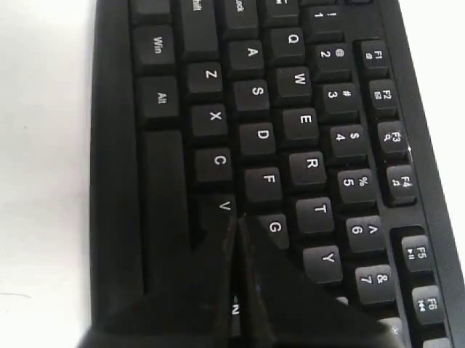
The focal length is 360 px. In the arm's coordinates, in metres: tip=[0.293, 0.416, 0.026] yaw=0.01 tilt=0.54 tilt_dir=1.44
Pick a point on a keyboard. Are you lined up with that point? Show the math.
Keyboard: pixel (273, 110)
Where the gripper would land: (231, 255)
Offset right in the image ≈ 0.018 m
Offset up in the image ≈ 0.059 m
Image right, in the arm's axes = (cos(yaw), sin(yaw)) = (cos(0.01), sin(0.01)) = (1.000, 0.010)
Image up, in the arm's axes = (-sin(yaw), cos(yaw)) = (-0.010, 1.000)
Move = offset right × image right + offset up × image up = 0.018 × (1.000, 0.010) + 0.059 × (-0.010, 1.000) = (0.017, 0.059) m
New position = tip + move = (0.293, 0.416) + (0.017, 0.059) = (0.310, 0.475) m
Distance to move = √(0.017² + 0.059²) = 0.061 m
Lined up (within 0.02 m)? 0.061 ≥ 0.02, so no
